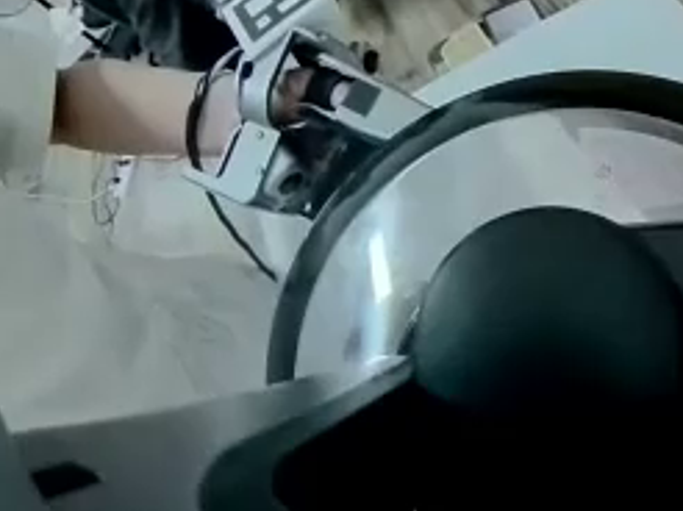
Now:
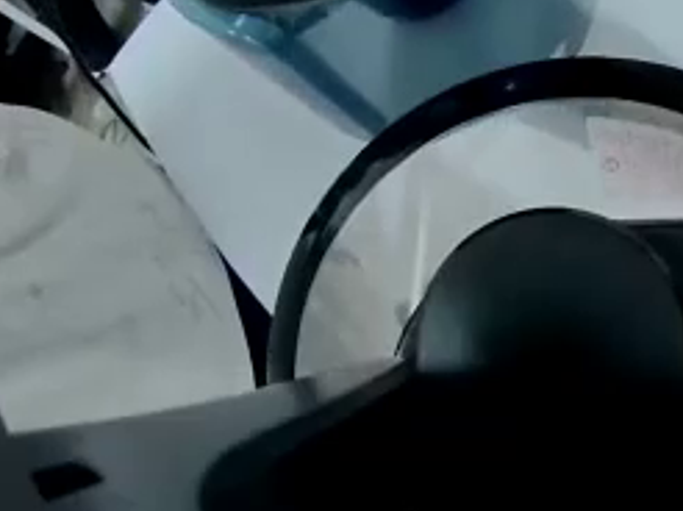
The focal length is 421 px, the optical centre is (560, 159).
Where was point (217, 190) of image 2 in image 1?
hidden
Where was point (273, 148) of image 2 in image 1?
hidden
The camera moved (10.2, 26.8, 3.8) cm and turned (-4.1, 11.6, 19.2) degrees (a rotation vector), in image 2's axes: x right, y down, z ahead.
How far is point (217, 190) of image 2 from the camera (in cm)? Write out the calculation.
In image 1: hidden, so can't triangulate
Depth by eye ≈ 31.6 cm
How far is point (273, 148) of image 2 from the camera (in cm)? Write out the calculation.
In image 1: hidden, so can't triangulate
Depth by eye ≈ 32.4 cm
